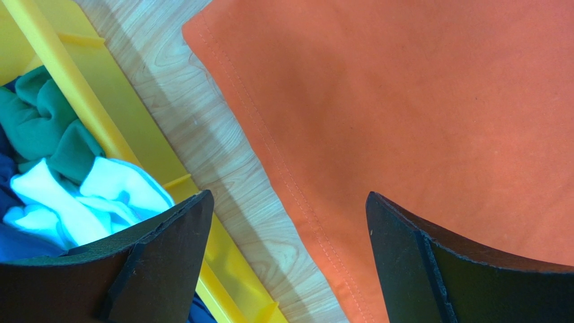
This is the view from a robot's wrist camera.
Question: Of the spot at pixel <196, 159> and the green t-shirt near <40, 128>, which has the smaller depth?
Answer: green t-shirt near <40, 128>

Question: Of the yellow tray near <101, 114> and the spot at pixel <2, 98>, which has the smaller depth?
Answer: yellow tray near <101, 114>

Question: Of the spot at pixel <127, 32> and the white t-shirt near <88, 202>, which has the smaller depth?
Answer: white t-shirt near <88, 202>

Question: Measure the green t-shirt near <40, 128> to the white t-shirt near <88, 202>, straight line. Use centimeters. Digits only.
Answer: 5.1

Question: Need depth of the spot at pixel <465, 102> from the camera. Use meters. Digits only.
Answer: 0.168

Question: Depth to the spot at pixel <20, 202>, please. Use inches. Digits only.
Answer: 7.8

